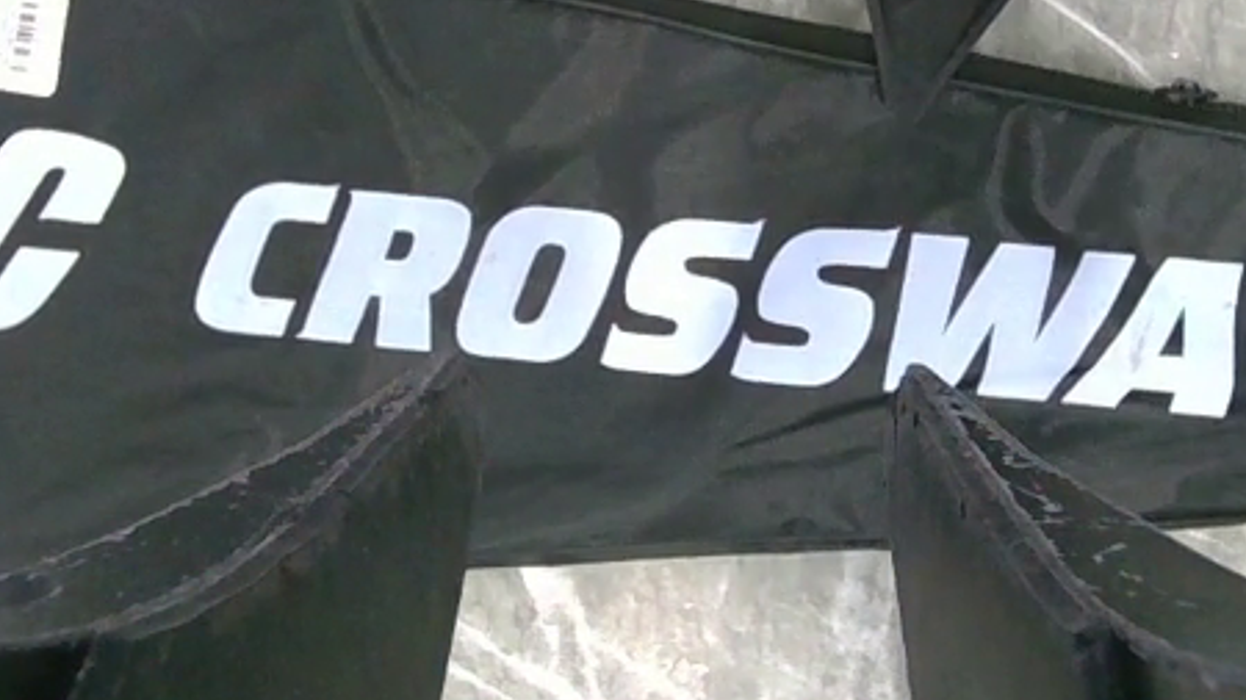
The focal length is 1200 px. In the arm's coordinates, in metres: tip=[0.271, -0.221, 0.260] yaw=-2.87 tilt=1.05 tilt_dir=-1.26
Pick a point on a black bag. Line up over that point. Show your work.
Black bag: pixel (65, 181)
Spot straight below the gripper: (765, 421)
Error right in the picture ≈ -0.240 m
Error up in the picture ≈ 0.078 m
Picture right, in the arm's axes = (cos(yaw), sin(yaw)) = (cos(-2.87), sin(-2.87)) = (-0.963, -0.268)
Picture up, in the arm's axes = (-sin(yaw), cos(yaw)) = (0.268, -0.963)
Move = error right * picture right + error up * picture up = -0.240 * (-0.963, -0.268) + 0.078 * (0.268, -0.963) = (0.252, -0.011) m
Goal = tip + move = (0.271, -0.221) + (0.252, -0.011) = (0.523, -0.232) m
Length of the move = sqrt(0.252^2 + (-0.011)^2) = 0.252 m
Lined up to begin with (within 0.02 m)? 0.252 >= 0.02, so no
